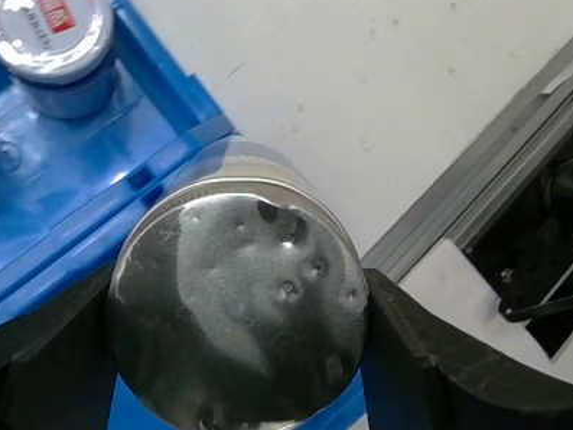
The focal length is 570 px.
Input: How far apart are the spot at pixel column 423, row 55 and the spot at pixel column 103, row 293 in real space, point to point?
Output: 0.36m.
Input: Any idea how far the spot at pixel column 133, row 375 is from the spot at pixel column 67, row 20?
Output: 0.20m.
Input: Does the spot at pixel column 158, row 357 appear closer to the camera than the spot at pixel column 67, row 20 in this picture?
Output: Yes.
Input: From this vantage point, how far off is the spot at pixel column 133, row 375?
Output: 0.12m.
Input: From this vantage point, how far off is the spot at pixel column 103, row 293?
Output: 0.12m.
